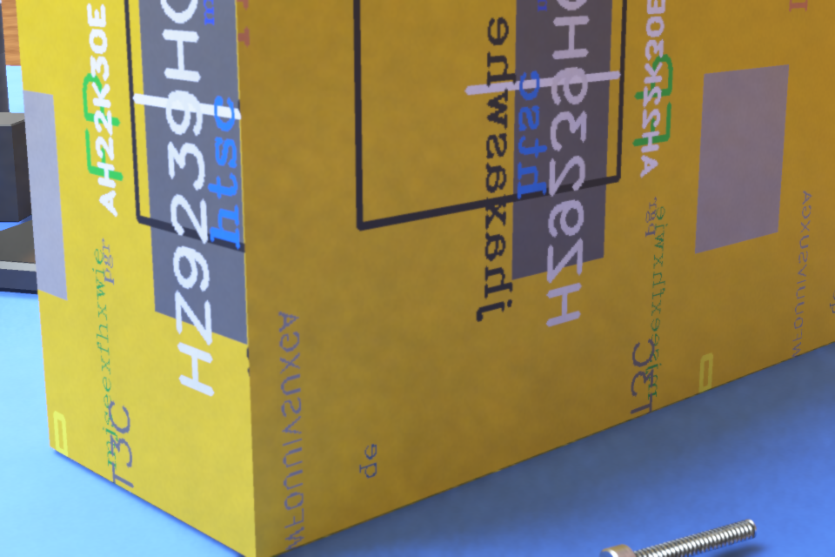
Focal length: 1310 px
From the viewpoint of this photo, the spot at pixel (x=15, y=327) is 30.6 centimeters away.
From the viewpoint of this photo, the spot at pixel (x=661, y=236) is 24.0 centimeters away.
From the viewpoint of this photo, the spot at pixel (x=120, y=379) is 20.7 centimeters away.
From the viewpoint of this photo, the bolt seen at (x=691, y=542) is 18.6 centimeters away.
From the viewpoint of this photo, the spot at pixel (x=259, y=529) is 18.7 centimeters away.
